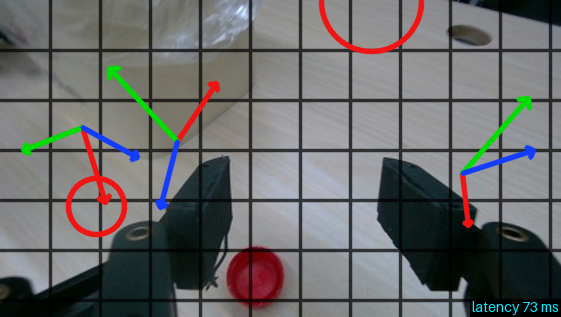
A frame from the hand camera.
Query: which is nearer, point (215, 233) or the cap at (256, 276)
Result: point (215, 233)
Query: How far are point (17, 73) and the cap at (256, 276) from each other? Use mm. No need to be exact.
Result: 330
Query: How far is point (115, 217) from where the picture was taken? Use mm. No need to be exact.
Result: 196
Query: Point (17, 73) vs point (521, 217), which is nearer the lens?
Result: point (521, 217)
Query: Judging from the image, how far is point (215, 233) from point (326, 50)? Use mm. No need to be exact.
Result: 287
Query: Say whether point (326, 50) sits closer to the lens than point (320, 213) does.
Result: No.
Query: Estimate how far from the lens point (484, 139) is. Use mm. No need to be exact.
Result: 239
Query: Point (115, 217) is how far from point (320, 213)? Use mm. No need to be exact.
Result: 141
